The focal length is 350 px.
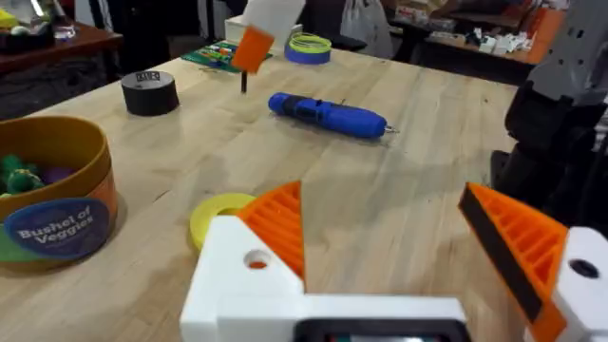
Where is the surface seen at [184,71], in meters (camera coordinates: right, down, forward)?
(-0.253, -0.223, 0.752)

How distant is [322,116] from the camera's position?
569mm

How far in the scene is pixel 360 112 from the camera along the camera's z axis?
0.556m

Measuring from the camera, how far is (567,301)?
0.132 m

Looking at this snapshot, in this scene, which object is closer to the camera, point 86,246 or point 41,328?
point 41,328

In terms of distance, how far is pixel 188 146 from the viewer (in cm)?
51.4

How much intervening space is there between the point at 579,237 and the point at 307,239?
0.257m

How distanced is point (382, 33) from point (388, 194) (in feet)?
4.521

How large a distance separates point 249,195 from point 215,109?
0.249 metres

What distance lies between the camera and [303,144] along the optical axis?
54.6 centimetres

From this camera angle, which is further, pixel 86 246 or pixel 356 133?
pixel 356 133

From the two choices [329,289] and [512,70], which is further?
[512,70]

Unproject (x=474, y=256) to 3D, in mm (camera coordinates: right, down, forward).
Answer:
(191, 90, 381)

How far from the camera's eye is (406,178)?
49.3 centimetres

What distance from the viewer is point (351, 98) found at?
0.709 m

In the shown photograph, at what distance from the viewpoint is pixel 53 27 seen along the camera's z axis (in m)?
1.229

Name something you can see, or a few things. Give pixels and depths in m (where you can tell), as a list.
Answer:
- screw (244, 82)
- bucket (57, 203): 0.281 m
- black tape roll (148, 91): 0.560 m

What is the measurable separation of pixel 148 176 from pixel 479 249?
0.411 metres
